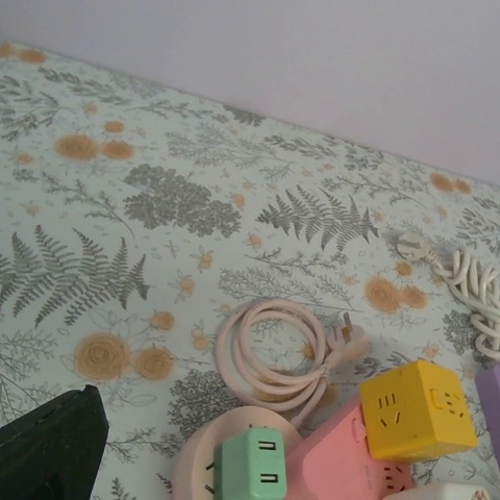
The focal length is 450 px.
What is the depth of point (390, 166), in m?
0.660
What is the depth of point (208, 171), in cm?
52.2
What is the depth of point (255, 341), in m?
0.412
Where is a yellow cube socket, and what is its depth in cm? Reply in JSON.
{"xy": [417, 417], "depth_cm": 31.7}
